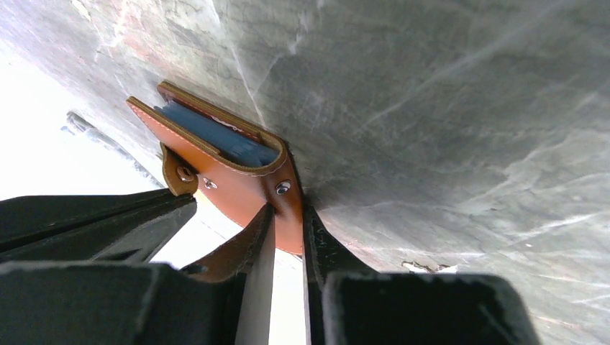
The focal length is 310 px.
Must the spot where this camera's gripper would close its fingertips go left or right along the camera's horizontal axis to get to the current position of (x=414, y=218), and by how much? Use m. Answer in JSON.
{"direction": "right", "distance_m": 0.041}

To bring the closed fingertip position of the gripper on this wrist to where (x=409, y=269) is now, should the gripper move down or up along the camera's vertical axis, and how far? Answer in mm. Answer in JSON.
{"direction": "down", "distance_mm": 26}

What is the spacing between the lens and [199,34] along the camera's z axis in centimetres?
8.7

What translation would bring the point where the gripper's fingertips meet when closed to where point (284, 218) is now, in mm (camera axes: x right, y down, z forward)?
(-3, 3, -1)

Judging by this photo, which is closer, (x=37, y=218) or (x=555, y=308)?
(x=555, y=308)

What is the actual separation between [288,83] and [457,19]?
0.045m

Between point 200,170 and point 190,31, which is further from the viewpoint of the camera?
point 200,170

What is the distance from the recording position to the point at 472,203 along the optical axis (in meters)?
0.076

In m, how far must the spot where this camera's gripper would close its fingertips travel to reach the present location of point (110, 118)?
0.262

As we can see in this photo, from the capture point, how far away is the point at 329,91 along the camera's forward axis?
0.074 metres

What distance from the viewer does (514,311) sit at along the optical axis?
0.031 meters

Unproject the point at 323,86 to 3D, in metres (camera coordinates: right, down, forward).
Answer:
(0.005, -0.021, 0.074)

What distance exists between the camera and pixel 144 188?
594 millimetres

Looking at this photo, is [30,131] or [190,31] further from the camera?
[30,131]

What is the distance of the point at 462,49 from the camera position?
47mm

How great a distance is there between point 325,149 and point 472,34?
5.7 centimetres

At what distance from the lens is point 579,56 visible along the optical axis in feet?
0.128

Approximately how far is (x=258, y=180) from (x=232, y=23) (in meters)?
0.056

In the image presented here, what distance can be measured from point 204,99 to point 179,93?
0.015 meters

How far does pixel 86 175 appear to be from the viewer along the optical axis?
603 mm

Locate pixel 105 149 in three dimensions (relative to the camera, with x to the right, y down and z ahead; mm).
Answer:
(-322, -40, 498)

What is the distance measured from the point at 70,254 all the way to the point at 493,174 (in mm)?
150

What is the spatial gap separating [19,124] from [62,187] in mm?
136

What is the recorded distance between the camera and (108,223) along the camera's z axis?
135 millimetres

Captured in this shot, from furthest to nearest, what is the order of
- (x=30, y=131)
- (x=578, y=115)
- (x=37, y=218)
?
(x=30, y=131) → (x=37, y=218) → (x=578, y=115)

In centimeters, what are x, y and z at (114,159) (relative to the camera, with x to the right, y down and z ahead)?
(-32.1, -2.6, 52.0)

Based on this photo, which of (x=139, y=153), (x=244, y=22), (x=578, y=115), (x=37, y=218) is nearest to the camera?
(x=578, y=115)
